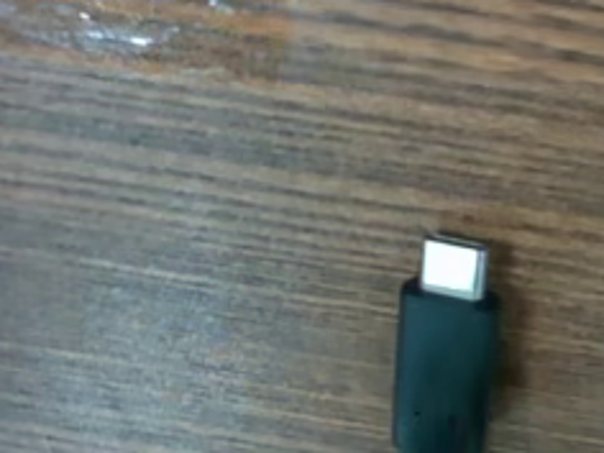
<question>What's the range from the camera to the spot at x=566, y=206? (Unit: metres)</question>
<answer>It's about 0.094 m away.</answer>
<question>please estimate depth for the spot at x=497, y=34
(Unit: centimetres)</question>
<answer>That's 8.9 cm.</answer>
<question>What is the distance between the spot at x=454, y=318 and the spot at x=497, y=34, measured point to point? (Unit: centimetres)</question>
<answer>I get 3.4 cm.</answer>
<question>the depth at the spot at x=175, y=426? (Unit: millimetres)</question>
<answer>The spot at x=175, y=426 sits about 121 mm away.</answer>
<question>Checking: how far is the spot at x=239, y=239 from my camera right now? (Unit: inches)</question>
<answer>Maybe 4.2 in.</answer>
